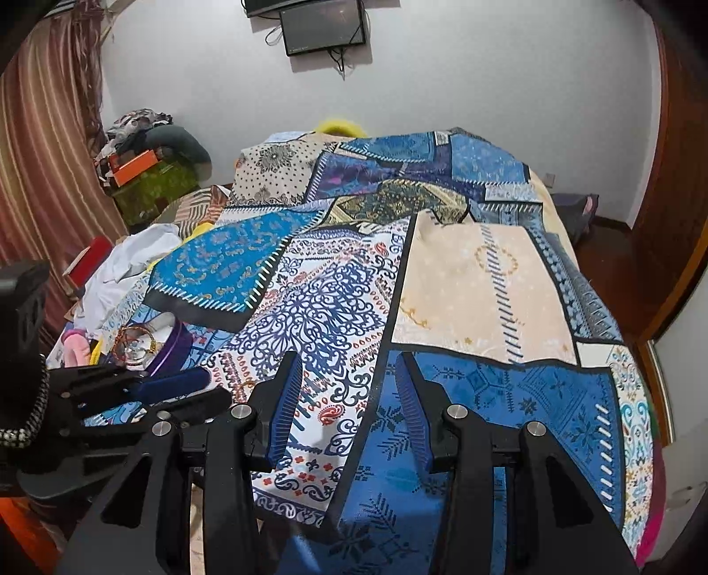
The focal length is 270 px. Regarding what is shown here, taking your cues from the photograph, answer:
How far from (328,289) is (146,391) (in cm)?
16.0

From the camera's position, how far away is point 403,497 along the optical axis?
0.10m

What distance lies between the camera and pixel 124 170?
1.02 metres

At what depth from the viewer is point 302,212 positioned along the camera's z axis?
47.5cm

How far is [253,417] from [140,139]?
5.796 ft

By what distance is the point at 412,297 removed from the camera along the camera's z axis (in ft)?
0.76

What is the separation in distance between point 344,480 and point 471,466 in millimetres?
86

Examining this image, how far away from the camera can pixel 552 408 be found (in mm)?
133

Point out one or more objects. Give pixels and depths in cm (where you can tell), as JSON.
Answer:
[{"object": "screen", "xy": [325, 24]}, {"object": "patchwork bedspread", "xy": [478, 283], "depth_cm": 25.1}]

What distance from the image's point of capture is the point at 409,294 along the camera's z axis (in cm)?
23.5

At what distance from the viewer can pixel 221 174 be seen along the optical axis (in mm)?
1571

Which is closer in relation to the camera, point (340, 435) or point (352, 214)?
point (340, 435)

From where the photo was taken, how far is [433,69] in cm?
93.9

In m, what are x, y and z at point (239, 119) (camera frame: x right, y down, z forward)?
(-0.618, -1.014, 1.283)

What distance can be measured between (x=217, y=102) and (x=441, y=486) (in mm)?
1826

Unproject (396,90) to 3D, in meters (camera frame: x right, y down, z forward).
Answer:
(0.254, -1.004, 1.066)

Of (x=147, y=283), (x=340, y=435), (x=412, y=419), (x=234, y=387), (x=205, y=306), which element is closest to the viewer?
(x=412, y=419)

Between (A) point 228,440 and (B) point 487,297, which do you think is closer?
(A) point 228,440
